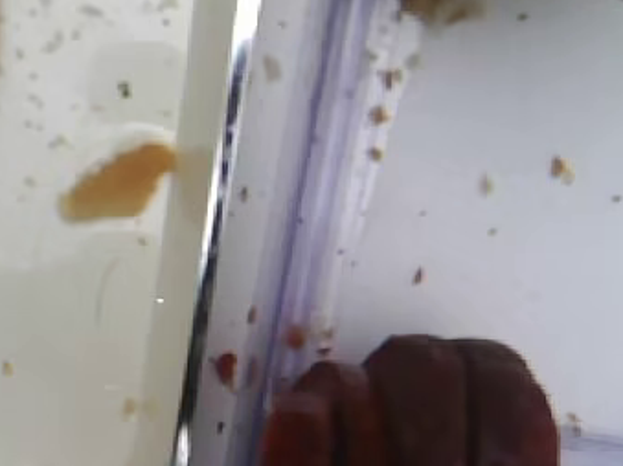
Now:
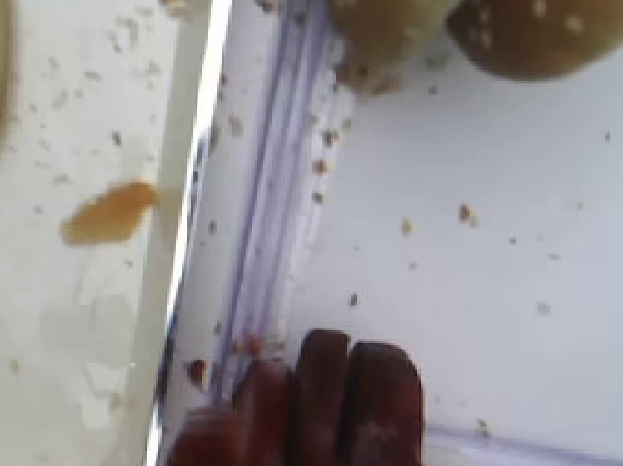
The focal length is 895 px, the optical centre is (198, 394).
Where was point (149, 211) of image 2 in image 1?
[167, 178]
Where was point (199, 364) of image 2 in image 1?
[229, 358]
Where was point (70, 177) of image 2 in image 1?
[68, 139]
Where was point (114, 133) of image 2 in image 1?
[121, 82]
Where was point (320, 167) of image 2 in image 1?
[378, 116]
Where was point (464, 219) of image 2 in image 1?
[556, 174]
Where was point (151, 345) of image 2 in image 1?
[174, 339]
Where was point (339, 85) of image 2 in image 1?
[403, 12]
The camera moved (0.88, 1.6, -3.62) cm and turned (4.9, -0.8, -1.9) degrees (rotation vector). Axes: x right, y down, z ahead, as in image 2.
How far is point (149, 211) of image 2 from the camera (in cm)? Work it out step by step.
In image 1: (167, 178)
Lens distortion: small
Corrected for the turn = (167, 178) rotated by (-4.9, 0.8, 1.9) degrees = (186, 257)
Shift in y = 257 − 211 = 46 px
Pixels from centre = 257 − 394 = -137 px
Depth = (focal length × move down − pixels from centre × move ahead) ÷ shift = (895 × 1.6 − (-137) × (-3.62)) ÷ 46 = (1432 − 495.94) ÷ 46 = 936.06 ÷ 46 = 20.3 cm
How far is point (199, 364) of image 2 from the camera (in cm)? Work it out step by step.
In image 1: (229, 358)
Lens distortion: small
Corrected for the turn = (229, 358) rotated by (-4.9, 0.8, 1.9) degrees = (241, 436)
Shift in y = 436 − 364 = 72 px
Pixels from centre = 436 − 394 = 42 px
Depth = (focal length × move down − pixels from centre × move ahead) ÷ shift = (895 × 1.6 − 42 × (-3.62)) ÷ 72 = (1432 − (-152.04)) ÷ 72 = 1584.04 ÷ 72 = 22.0 cm
